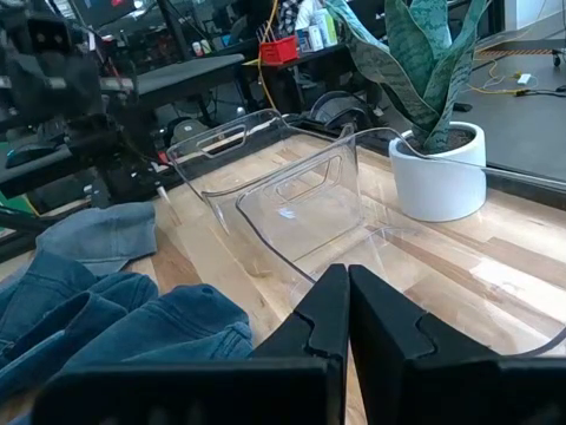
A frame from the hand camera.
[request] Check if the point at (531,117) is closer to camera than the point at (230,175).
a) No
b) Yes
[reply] a
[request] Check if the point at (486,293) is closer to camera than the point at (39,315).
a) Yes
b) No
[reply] a
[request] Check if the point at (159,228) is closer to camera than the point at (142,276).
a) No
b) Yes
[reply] a
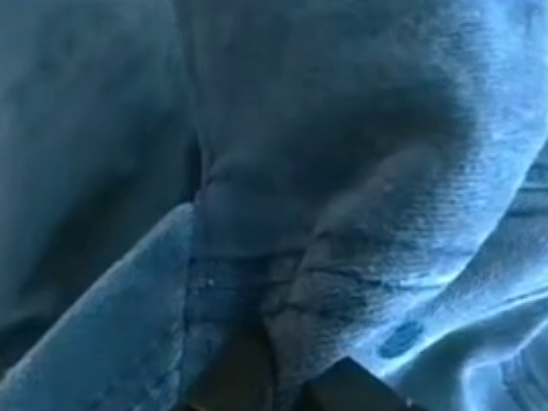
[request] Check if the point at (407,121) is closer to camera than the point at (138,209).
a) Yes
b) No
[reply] a
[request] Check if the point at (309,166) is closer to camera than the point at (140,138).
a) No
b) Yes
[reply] b
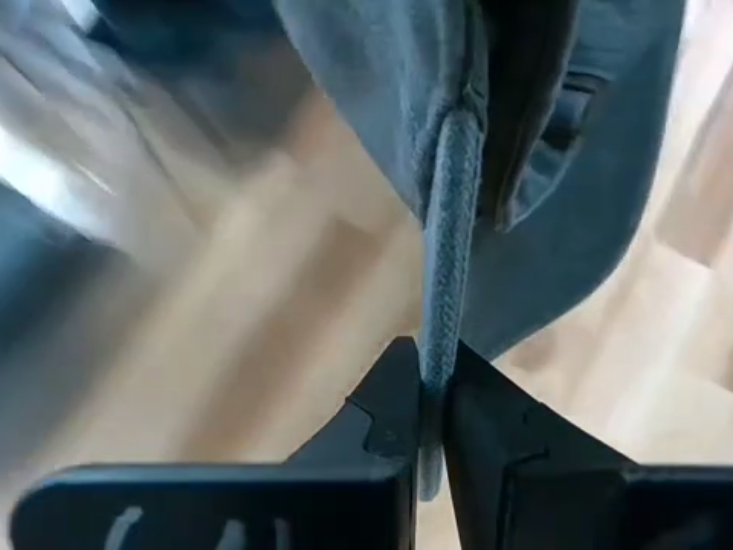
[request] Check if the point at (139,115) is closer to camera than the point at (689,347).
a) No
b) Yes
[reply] a
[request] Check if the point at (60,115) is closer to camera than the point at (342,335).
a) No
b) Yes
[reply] a
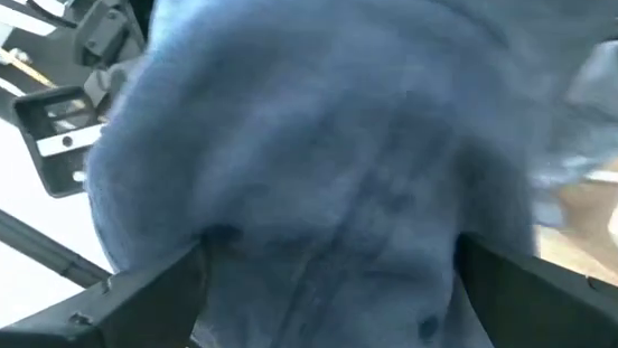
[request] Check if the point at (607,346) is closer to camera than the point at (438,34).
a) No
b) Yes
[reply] b
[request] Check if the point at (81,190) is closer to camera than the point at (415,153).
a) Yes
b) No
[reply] b
